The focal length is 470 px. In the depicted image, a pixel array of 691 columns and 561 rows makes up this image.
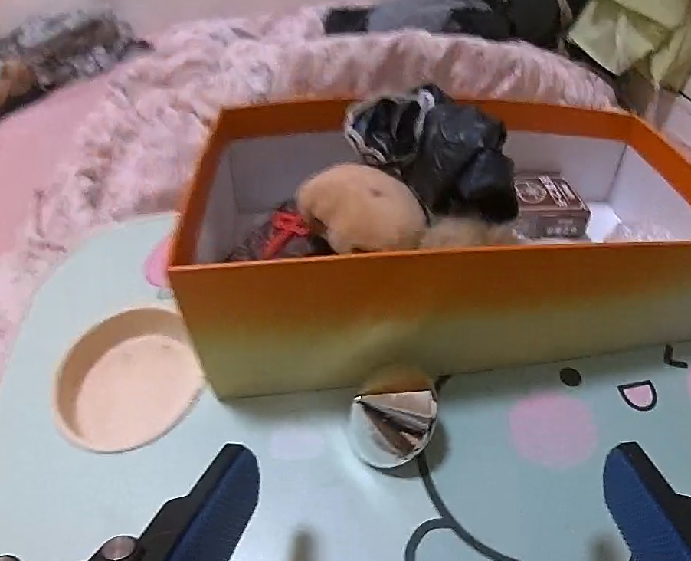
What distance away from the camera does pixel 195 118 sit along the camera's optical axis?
62.1cm

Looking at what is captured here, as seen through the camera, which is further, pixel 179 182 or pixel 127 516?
pixel 179 182

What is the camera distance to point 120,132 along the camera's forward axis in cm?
70.5

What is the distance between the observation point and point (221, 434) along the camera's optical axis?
0.549 ft

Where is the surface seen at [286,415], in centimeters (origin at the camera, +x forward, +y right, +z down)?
(17.3, -2.3, 5.0)

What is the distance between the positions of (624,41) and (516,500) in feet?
3.704

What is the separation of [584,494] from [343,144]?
19.9 centimetres

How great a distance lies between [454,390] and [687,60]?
1.121 m

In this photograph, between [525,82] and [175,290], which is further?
[525,82]

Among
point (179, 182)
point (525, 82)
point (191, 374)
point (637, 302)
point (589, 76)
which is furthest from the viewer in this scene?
point (589, 76)

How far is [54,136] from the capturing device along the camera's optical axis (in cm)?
79.6

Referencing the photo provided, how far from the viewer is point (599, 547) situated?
12.4cm

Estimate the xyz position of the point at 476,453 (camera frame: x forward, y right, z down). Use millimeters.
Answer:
(157, 46, 62)

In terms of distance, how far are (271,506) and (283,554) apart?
18mm

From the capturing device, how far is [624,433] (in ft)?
0.514

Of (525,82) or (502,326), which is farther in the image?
(525,82)

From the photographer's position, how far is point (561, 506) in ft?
0.451

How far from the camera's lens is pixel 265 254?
7.75 inches

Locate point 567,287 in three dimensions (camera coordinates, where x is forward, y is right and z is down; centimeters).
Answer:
(14.8, 7.5, 0.1)

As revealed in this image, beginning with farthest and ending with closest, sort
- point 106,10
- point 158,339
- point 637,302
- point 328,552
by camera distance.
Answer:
point 106,10 → point 158,339 → point 637,302 → point 328,552

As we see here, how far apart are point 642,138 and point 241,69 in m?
0.578

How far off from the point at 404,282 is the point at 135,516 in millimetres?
125

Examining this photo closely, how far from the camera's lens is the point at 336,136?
0.240 metres
